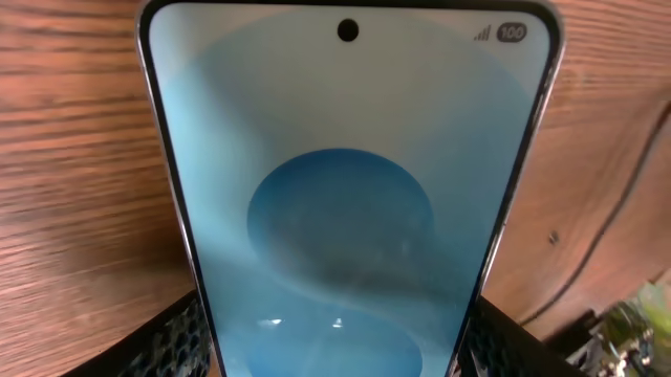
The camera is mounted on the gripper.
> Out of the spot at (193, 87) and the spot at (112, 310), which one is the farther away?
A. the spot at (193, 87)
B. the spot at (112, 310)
B
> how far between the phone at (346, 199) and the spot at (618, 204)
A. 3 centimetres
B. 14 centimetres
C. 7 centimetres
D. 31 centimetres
D
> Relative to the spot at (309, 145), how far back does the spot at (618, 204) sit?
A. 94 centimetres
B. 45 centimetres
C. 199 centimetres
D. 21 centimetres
D
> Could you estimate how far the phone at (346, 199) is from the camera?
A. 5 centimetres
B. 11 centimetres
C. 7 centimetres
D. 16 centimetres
C
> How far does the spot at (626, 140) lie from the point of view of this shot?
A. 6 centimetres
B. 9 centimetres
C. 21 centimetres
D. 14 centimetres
C
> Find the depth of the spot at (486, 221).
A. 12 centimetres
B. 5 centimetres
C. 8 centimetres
C
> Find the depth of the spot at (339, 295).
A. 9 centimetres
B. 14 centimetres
A
